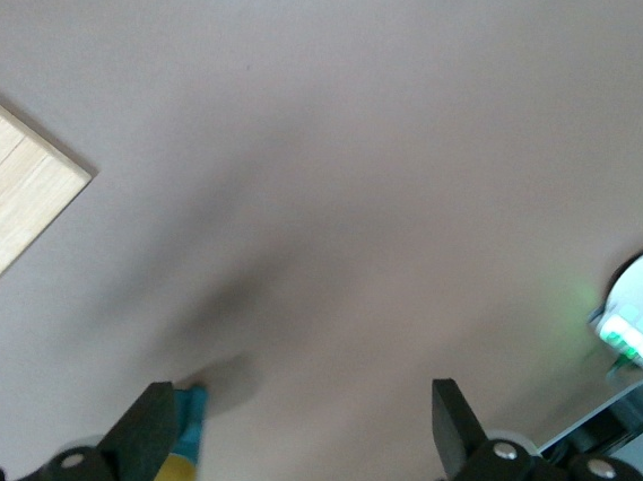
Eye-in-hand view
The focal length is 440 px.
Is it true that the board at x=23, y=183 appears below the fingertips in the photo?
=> No
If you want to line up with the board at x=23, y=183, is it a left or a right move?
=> Left
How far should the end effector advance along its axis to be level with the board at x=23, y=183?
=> 25.8cm
